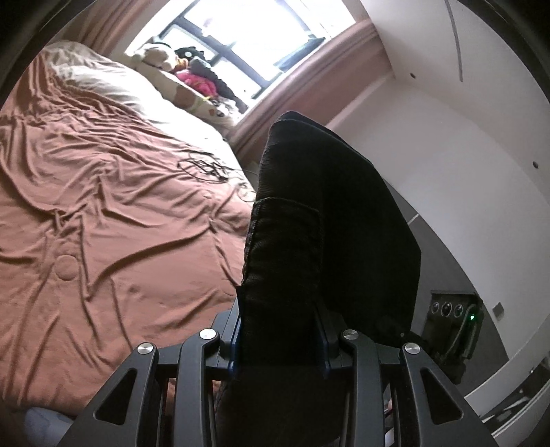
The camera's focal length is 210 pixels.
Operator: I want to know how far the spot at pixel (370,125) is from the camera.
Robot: 1.67 m
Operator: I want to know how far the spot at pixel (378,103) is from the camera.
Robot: 1.64 m
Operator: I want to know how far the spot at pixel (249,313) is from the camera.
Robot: 0.09 m
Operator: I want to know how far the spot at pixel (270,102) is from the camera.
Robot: 1.45 m
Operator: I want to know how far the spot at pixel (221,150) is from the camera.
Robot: 1.24 m
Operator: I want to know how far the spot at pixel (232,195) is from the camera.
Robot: 0.87 m
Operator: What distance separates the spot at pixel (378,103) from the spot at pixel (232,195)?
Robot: 1.86 m
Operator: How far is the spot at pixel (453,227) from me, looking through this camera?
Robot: 1.11 m
